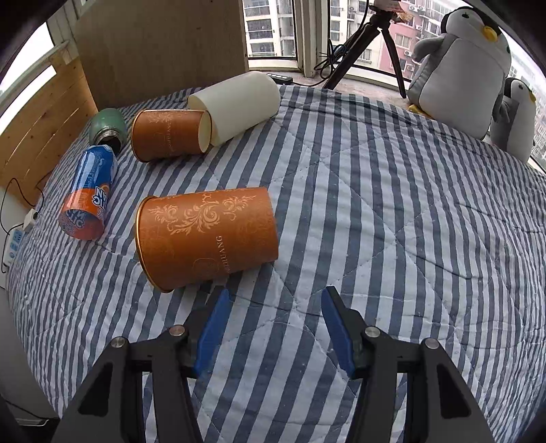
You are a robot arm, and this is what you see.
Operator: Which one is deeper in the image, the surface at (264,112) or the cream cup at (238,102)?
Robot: the surface at (264,112)
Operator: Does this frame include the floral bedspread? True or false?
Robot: false
